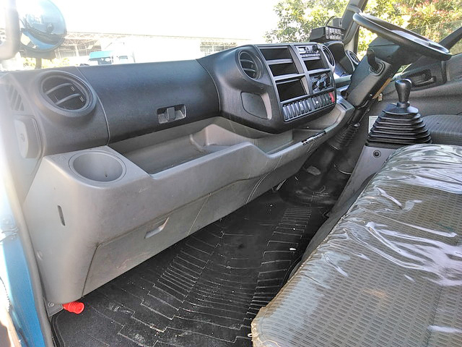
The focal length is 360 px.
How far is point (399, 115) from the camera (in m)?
1.014
